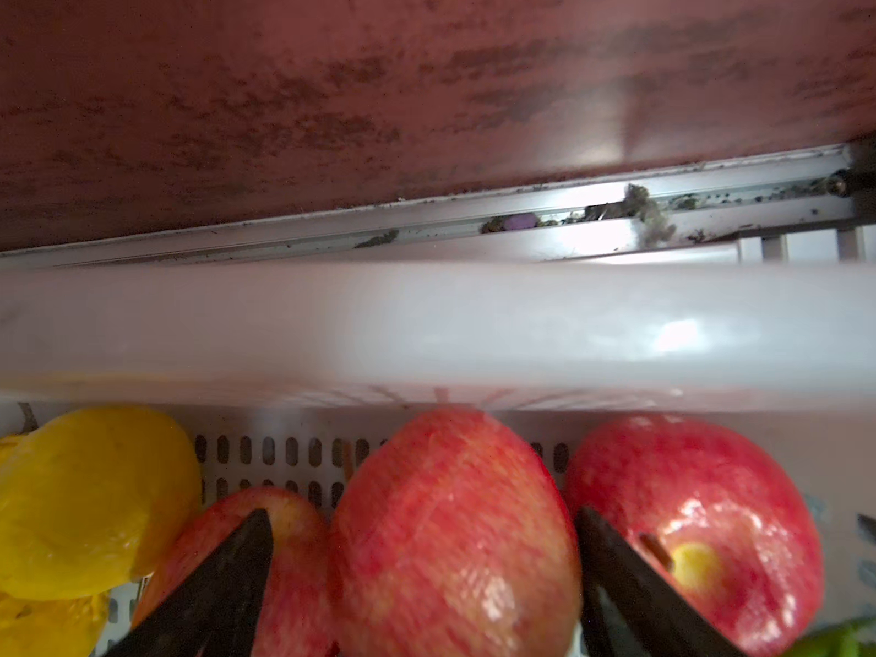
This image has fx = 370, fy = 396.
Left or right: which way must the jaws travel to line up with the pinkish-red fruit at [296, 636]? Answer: left
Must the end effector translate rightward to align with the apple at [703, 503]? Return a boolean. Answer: true
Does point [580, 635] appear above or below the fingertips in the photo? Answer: below
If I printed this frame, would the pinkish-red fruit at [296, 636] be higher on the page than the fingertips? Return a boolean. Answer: false
